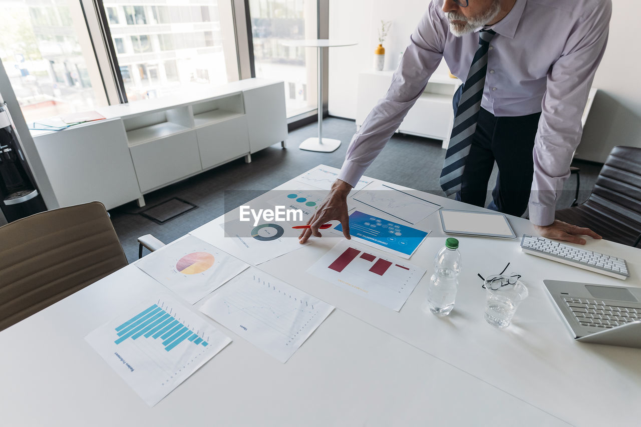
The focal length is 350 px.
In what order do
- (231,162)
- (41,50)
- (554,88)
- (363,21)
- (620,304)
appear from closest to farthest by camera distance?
(620,304), (554,88), (41,50), (231,162), (363,21)

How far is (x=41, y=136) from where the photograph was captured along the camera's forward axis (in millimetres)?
2279

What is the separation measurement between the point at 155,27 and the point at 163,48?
0.60 ft

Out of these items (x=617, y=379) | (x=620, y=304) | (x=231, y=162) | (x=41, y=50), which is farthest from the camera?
(x=231, y=162)

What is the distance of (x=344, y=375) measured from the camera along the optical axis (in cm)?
82

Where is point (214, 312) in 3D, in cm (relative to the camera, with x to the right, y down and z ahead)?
(-30, 28, 99)

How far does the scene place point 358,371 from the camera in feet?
2.71

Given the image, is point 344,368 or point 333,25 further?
point 333,25

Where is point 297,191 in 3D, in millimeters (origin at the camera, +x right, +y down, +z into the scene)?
(-105, -99, 1615)

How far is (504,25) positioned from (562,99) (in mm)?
349

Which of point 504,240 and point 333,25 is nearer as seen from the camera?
point 504,240

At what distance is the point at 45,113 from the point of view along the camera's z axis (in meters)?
2.83

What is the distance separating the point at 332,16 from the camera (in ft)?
15.8

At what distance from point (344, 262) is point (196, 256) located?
0.51m

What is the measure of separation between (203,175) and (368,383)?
3170mm

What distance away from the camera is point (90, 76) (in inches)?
115

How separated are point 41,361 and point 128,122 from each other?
2814 millimetres

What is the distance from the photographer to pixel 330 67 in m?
5.18

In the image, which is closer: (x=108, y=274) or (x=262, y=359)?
(x=262, y=359)

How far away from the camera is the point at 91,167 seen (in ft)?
8.45

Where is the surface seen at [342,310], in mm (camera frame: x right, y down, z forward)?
(63, 273, 993)

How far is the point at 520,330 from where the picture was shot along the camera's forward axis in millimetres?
932

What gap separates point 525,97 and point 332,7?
405cm
